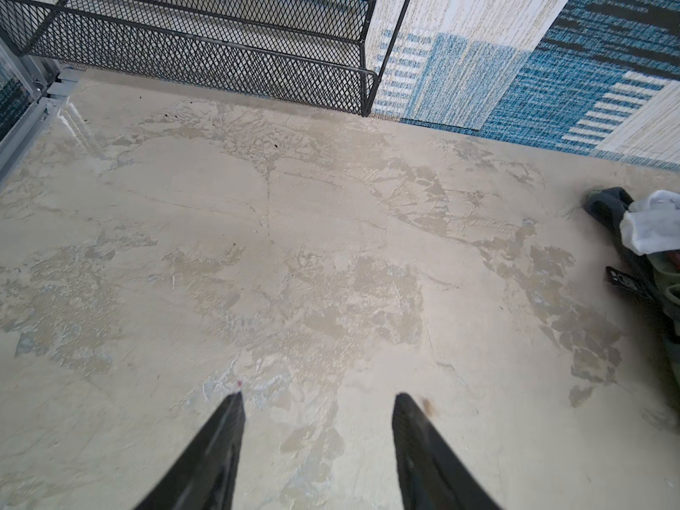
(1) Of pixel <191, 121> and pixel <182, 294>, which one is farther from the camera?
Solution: pixel <191, 121>
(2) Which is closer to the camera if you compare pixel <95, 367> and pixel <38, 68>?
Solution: pixel <95, 367>
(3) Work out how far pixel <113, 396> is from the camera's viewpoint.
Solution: 8.1 inches
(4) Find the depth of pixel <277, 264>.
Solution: 11.1 inches
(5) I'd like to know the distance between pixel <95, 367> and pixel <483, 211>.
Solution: 16.9 inches
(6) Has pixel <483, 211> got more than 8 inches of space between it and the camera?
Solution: yes
